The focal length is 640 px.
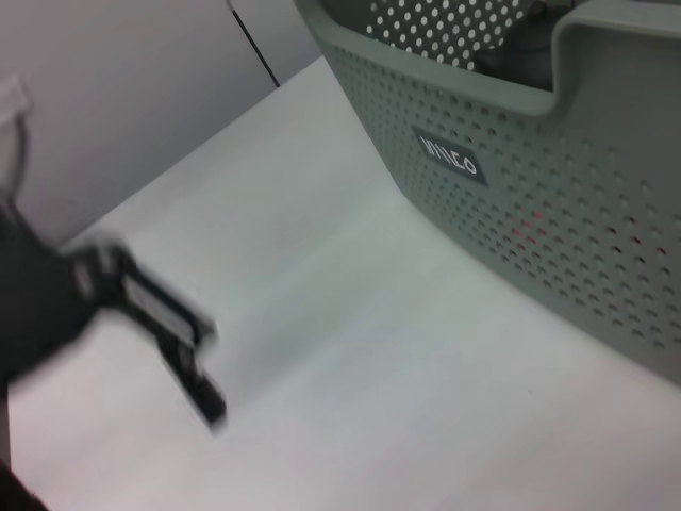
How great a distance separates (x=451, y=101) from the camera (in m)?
0.265

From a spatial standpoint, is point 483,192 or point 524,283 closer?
point 483,192

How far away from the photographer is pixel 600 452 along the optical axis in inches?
11.29

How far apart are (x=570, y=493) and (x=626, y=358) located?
7.2 cm

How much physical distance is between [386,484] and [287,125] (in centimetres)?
42.1

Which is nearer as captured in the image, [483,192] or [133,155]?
[483,192]

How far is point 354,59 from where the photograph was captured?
13.31 inches

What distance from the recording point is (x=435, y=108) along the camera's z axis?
285 millimetres

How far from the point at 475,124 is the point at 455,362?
0.145m

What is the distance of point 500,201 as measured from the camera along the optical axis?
295mm

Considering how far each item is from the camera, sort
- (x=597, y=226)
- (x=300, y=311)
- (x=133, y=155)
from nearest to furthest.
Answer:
(x=597, y=226) < (x=300, y=311) < (x=133, y=155)

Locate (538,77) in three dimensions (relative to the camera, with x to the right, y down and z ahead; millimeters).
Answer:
(130, -123, 441)

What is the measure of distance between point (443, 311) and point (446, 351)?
0.098 feet

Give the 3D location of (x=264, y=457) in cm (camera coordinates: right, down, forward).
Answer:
(-4.7, 11.4, 37.2)

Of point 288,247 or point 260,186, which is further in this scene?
point 260,186

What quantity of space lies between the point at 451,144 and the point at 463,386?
0.424ft

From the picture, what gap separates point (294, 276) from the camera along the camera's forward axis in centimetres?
47.6

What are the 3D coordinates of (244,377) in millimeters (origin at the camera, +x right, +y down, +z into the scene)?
(-68, 79, 427)

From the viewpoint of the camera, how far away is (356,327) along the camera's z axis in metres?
0.409

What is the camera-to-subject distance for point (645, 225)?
0.710 ft

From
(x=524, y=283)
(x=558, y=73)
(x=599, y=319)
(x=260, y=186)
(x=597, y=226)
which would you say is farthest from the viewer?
(x=260, y=186)

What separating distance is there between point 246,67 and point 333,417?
56.0 centimetres

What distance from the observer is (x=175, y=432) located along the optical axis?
16.58 inches
